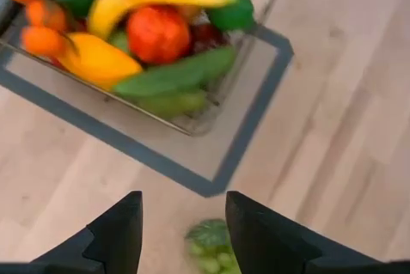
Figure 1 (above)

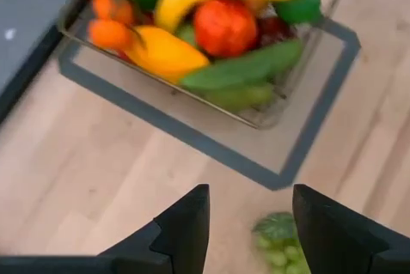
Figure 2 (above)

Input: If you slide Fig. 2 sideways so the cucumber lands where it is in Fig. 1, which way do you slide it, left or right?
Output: left
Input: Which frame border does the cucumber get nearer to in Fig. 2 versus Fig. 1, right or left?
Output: right
